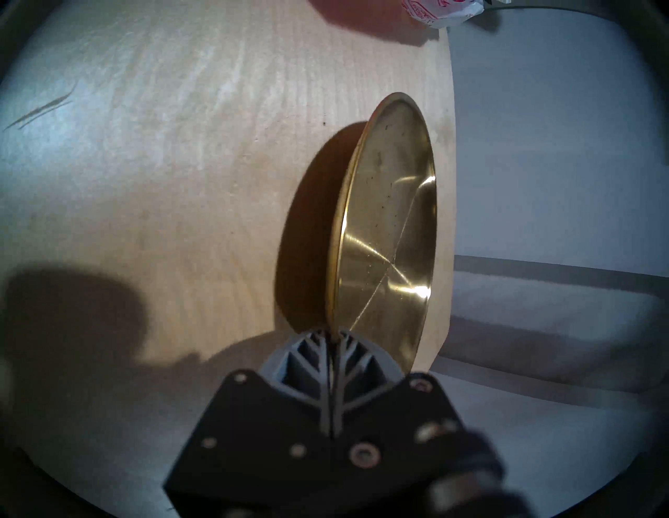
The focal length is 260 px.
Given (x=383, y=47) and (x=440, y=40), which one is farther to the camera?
(x=440, y=40)

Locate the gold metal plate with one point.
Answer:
(390,225)

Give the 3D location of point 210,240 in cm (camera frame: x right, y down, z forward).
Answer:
(-4.4, -0.6, 9.0)

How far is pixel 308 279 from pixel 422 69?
0.871 feet

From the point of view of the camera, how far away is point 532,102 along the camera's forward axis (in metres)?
1.03

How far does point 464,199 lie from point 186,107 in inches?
53.50

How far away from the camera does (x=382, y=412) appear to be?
0.06 m

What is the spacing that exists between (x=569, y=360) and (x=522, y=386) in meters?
0.33

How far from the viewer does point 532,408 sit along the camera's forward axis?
1.24 metres

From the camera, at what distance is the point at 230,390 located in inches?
2.62

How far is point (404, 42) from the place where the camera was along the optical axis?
207 mm

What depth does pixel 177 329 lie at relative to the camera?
0.08 meters

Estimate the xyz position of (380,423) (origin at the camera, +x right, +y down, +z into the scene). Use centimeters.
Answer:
(1.2, 4.1, 6.0)

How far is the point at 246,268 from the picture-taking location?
105 millimetres

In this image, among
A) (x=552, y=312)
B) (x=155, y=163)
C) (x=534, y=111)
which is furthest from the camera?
(x=552, y=312)

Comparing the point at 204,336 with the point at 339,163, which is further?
the point at 339,163

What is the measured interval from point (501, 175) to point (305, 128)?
4.232 ft

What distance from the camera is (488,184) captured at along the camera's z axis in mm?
1127
